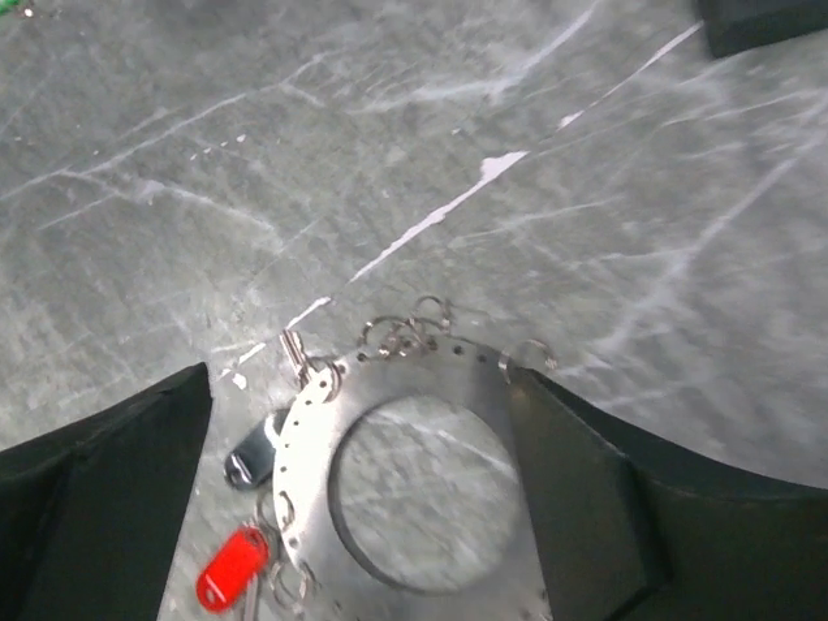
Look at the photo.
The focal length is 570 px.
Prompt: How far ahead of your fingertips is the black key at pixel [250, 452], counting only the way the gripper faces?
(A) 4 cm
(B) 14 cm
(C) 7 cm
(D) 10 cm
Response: (A) 4 cm

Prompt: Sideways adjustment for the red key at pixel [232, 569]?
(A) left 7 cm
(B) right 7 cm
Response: (A) left 7 cm

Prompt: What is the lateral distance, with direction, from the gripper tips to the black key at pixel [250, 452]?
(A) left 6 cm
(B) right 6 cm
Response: (A) left 6 cm

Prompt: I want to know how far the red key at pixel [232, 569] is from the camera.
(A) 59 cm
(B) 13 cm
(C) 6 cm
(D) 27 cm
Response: (D) 27 cm

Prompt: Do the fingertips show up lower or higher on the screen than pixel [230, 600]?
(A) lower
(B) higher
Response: (B) higher

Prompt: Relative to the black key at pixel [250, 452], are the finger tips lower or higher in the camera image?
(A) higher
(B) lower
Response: (A) higher

